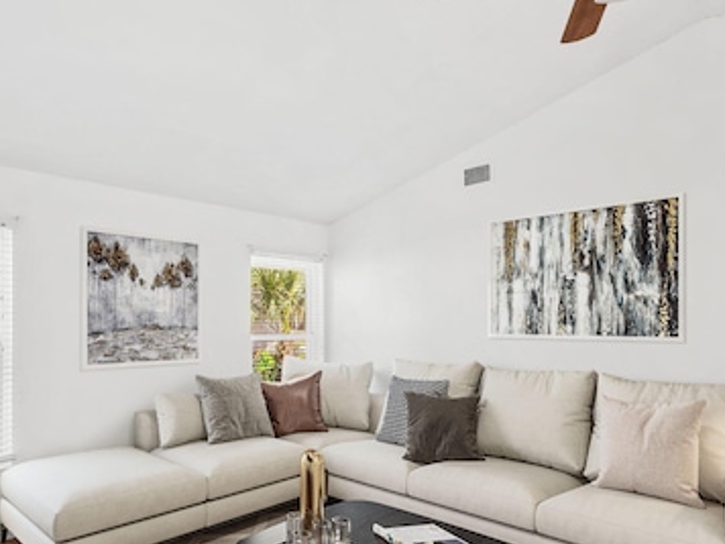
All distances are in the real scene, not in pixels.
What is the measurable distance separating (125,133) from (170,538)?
238cm

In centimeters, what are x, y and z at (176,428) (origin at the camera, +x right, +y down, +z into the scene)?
(-126, 107, 372)

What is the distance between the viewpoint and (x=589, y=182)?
3769 millimetres

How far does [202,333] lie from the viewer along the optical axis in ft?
14.6

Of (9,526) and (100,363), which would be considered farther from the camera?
(100,363)

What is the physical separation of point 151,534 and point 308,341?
265cm

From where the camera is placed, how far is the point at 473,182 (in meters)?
4.39

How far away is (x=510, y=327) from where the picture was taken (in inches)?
160

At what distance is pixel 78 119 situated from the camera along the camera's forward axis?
3.24 meters

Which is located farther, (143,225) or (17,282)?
(143,225)

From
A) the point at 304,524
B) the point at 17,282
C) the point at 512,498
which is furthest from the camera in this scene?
the point at 17,282

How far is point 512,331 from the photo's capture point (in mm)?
4039

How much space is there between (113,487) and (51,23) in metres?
2.21

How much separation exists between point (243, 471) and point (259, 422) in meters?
0.62

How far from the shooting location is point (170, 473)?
309cm

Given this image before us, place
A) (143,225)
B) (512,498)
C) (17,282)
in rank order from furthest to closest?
(143,225) > (17,282) > (512,498)

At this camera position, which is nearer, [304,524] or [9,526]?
[304,524]

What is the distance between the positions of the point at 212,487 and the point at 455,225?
263 centimetres

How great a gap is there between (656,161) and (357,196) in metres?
2.38

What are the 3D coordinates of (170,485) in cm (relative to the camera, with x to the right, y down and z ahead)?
(-107, 119, 302)

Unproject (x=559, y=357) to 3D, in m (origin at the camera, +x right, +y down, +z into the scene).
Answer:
(1.34, 0.60, 3.79)

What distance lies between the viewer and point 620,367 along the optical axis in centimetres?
352

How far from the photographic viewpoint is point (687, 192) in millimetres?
3361
